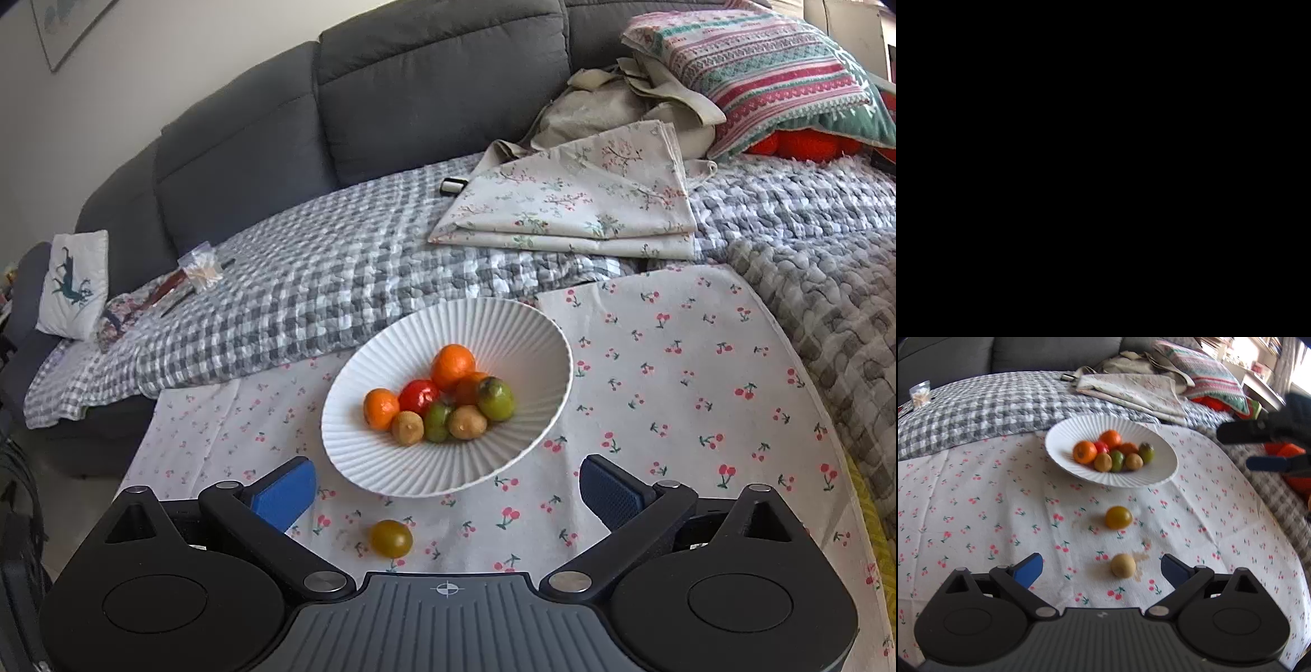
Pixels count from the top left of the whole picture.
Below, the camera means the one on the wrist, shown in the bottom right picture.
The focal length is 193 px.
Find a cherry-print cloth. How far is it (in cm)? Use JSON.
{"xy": [975, 517], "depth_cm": 21.2}
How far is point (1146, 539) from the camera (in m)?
0.232
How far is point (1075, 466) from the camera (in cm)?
26.4
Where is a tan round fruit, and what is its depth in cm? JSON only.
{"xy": [1123, 566], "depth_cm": 18.6}
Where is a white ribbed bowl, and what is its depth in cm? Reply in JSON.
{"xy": [1063, 440], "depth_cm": 30.0}
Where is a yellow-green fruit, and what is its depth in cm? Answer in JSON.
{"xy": [1118, 517], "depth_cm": 22.6}
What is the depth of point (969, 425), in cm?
29.1
